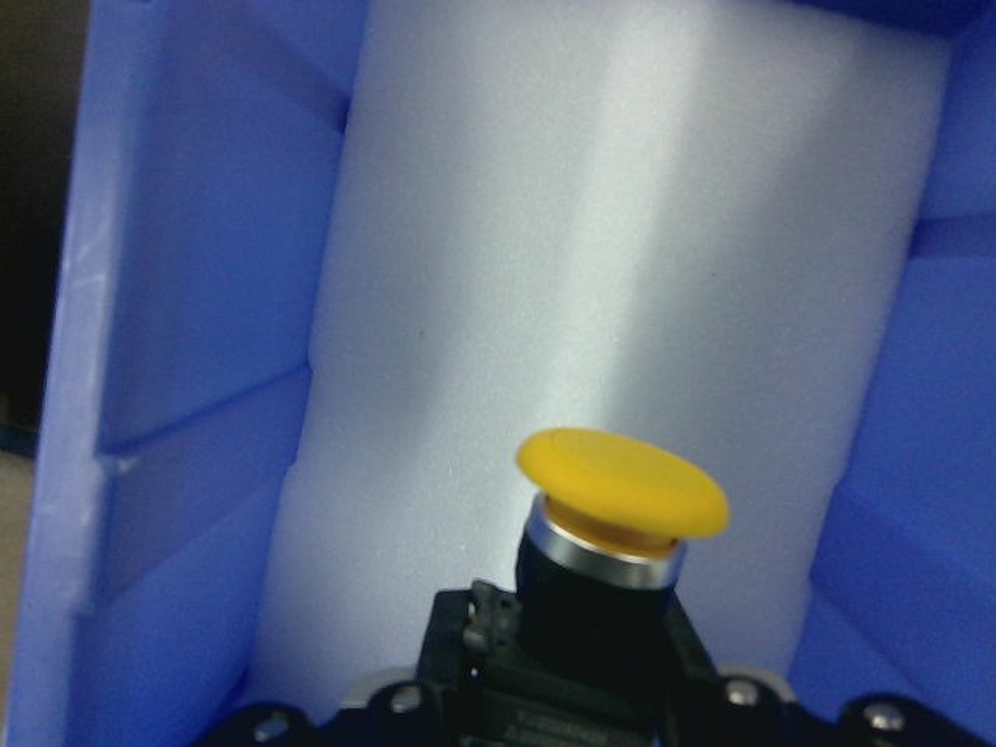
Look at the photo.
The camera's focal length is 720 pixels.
Question: If someone said the white foam is farther from the camera than the yellow button @ (620, 494), would they be wrong or right?
Answer: Right

Question: If someone viewed this photo upside down, would the yellow button @ (620, 494) look higher than the white foam to them?
Answer: Yes

